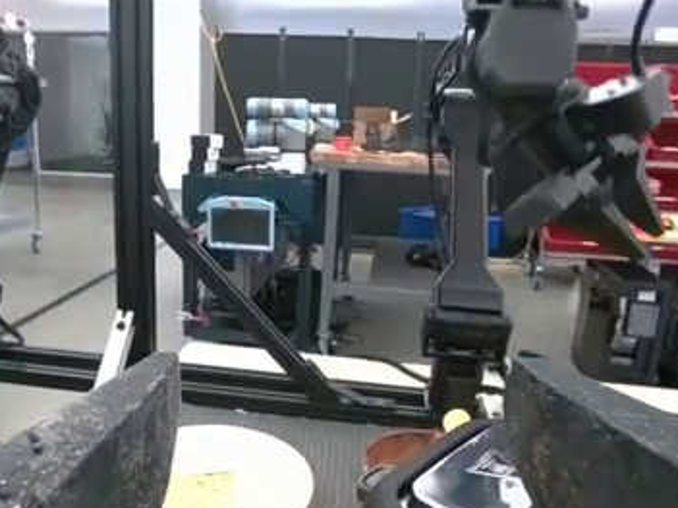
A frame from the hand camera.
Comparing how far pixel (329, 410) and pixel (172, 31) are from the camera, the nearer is pixel (329, 410).
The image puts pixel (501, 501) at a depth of 0.8ft.
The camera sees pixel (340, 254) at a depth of 9.1ft.
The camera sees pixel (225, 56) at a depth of 13.6ft.
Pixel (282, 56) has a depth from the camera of 13.5ft.
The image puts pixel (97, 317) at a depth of 9.3ft.
